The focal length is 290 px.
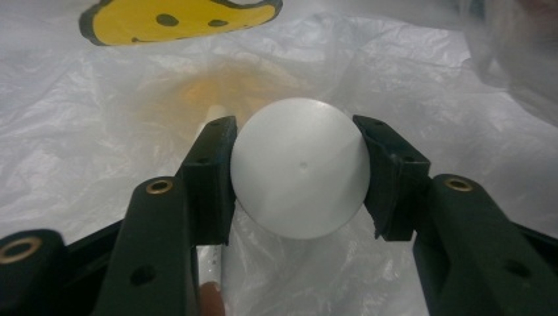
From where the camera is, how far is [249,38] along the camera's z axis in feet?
0.811

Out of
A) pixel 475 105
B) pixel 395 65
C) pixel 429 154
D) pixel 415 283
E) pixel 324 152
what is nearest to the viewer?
pixel 324 152

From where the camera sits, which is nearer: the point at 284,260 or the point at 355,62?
the point at 284,260

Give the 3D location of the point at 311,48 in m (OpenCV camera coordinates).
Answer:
(0.027, -0.095, 0.244)

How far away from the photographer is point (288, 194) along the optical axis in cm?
7.9

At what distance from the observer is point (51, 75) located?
21.2 cm

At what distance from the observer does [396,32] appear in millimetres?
252

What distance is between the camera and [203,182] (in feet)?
0.223

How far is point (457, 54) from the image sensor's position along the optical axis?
0.231 metres

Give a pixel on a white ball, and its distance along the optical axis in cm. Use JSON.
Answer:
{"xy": [299, 166], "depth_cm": 8.0}

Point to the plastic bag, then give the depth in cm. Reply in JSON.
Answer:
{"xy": [99, 132], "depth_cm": 18.4}

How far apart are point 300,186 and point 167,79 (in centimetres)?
17.8

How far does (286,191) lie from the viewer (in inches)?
3.11

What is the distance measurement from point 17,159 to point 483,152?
0.945 feet

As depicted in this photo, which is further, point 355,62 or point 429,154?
point 355,62

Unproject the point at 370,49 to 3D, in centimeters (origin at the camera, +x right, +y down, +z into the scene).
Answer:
(7.7, -9.2, 24.0)

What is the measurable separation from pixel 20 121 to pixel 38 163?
43 millimetres

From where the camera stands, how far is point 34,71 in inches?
8.39

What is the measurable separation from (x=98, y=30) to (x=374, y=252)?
6.59 inches
